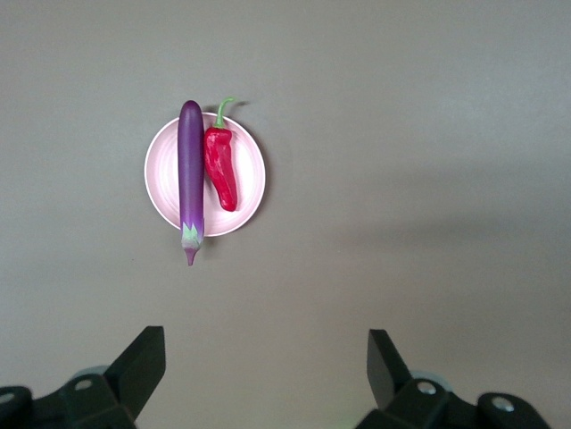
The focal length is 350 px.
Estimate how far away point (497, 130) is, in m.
0.534
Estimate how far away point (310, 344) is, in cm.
62.7
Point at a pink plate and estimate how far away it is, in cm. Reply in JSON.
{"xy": [161, 169], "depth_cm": 57.6}
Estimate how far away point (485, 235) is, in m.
0.567
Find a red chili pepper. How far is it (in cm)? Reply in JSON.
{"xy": [217, 136], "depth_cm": 52.2}
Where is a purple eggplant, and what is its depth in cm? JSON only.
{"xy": [191, 127], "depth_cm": 50.7}
